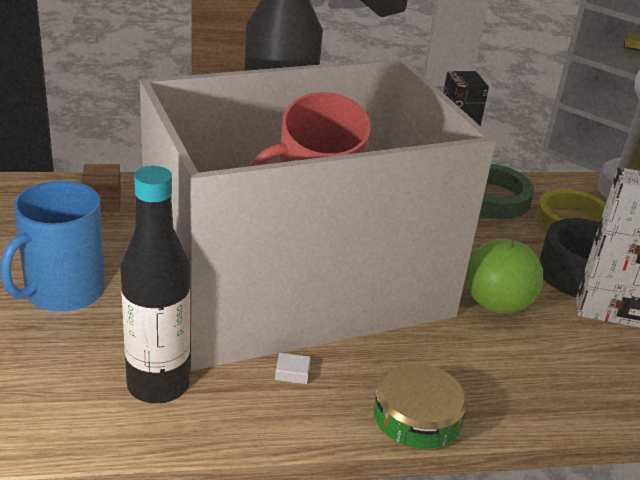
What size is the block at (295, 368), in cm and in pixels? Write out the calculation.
True span ≈ 3.0 cm
Edges: (277, 366), (308, 370)
Apparent span = √((308 − 277)² + (370 − 366)²) = 31 px
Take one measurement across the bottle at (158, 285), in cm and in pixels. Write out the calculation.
True span ≈ 5.8 cm
Edges: (121, 285), (189, 285)
Apparent span = 189 − 121 = 68 px
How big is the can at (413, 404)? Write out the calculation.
True span ≈ 8.3 cm
Edges: (375, 397), (464, 415)
Apparent span = √((464 − 375)² + (415 − 397)²) = 91 px
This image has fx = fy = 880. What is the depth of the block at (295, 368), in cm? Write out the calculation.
Distance from the camera = focal length × true span ÷ apparent span = 880 × 3.0 ÷ 31 = 85.2 cm
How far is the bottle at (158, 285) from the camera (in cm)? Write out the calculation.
Distance from the camera = focal length × true span ÷ apparent span = 880 × 5.8 ÷ 68 = 75.1 cm
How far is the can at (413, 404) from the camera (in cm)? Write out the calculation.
Distance from the camera = focal length × true span ÷ apparent span = 880 × 8.3 ÷ 91 = 80.3 cm
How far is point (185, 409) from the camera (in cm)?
82.2
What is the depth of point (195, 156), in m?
0.96
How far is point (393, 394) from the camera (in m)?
0.81
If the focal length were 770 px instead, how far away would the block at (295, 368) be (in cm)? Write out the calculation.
Distance from the camera = focal length × true span ÷ apparent span = 770 × 3.0 ÷ 31 = 74.5 cm
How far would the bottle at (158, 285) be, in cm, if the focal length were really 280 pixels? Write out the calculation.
Distance from the camera = focal length × true span ÷ apparent span = 280 × 5.8 ÷ 68 = 23.9 cm
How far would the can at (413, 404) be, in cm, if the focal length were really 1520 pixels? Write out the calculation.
Distance from the camera = focal length × true span ÷ apparent span = 1520 × 8.3 ÷ 91 = 138.6 cm
